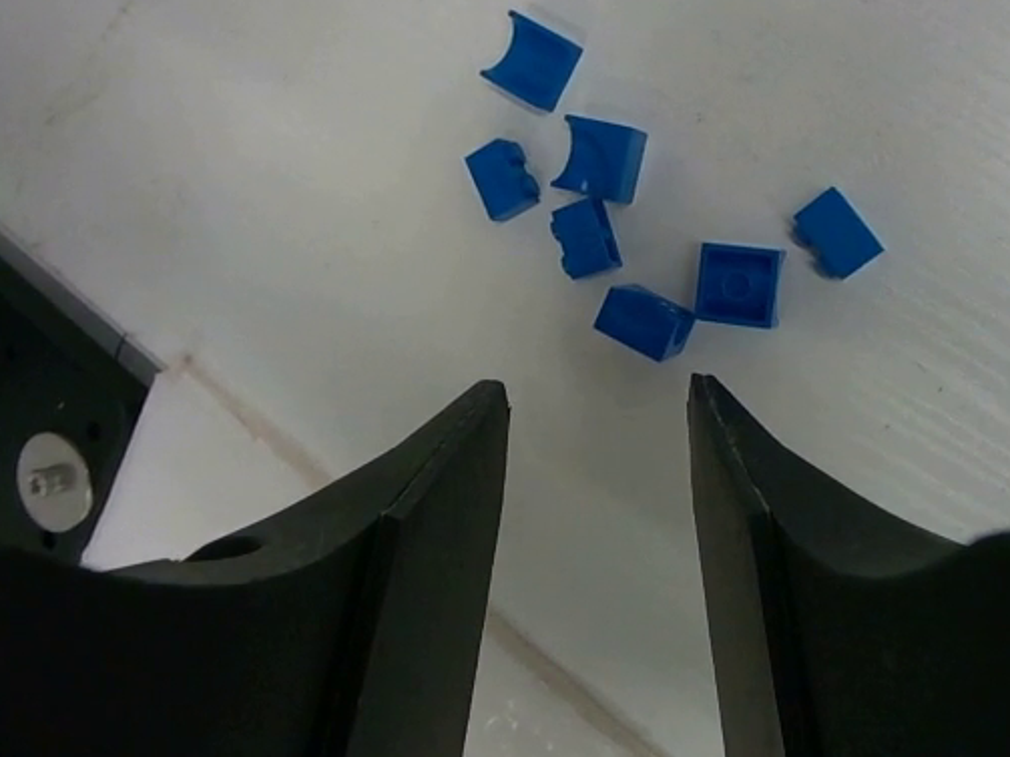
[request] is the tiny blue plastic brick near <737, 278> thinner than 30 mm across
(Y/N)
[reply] Y
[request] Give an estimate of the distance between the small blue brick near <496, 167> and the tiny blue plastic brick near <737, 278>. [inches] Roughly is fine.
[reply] Somewhere around 2 in.
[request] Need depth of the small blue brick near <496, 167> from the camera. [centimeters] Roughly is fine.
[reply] It's about 18 cm away.
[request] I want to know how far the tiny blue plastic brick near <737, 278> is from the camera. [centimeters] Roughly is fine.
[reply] Estimated at 16 cm.
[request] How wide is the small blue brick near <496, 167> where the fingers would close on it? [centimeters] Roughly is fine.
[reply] Just about 1 cm.
